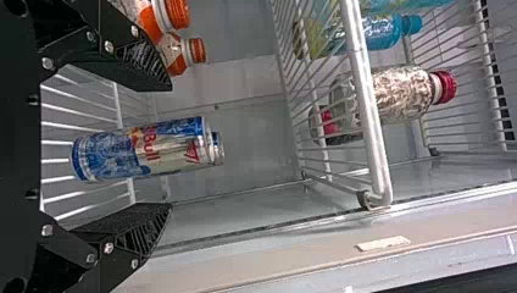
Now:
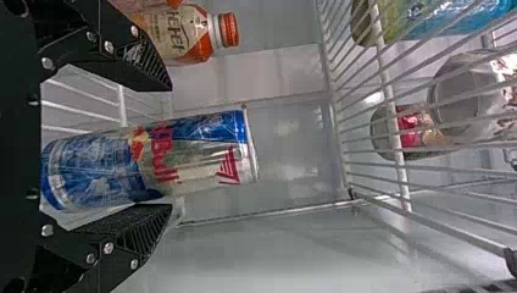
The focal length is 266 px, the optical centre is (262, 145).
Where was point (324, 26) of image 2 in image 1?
[279, 40]
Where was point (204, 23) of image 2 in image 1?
[178, 47]
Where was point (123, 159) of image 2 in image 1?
[126, 146]
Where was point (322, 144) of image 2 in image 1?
[281, 136]
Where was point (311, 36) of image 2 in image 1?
[270, 48]
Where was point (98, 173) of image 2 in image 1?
[110, 155]
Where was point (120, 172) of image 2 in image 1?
[123, 155]
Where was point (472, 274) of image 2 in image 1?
[344, 209]
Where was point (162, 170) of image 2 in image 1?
[150, 153]
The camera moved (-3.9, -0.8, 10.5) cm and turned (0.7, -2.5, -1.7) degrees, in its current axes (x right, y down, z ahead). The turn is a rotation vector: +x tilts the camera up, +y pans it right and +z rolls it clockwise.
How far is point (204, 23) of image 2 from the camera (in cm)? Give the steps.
Match in image 1: (178, 47)
Lens distortion: small
With the camera's turn undone = (178, 47) rotated by (-0.7, 2.5, 1.7) degrees = (194, 50)
Parallax in y = 50 - 23 = 27 px
Pixels from centre = 50 - 145 = -95 px
Depth = (focal length * move down - pixels from centre * move ahead) / parallax = (266 * (-0.8) - (-95) * 10.5) / 27 = (-212.8 - (-997.5)) / 27 = 784.7 / 27 = 29.1 cm
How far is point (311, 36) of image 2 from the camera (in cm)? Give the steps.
Match in image 1: (270, 48)
Lens distortion: small
With the camera's turn undone = (270, 48) rotated by (-0.7, 2.5, 1.7) degrees = (284, 52)
Parallax in x = 284 - 311 = -27 px
Pixels from centre = 284 - 262 = 22 px
Depth = (focal length * move right - pixels from centre * move ahead) / parallax = (266 * (-3.9) - 22 * 10.5) / (-27) = (-1037.4 - 231) / (-27) = -1268.4 / (-27) = 47.0 cm
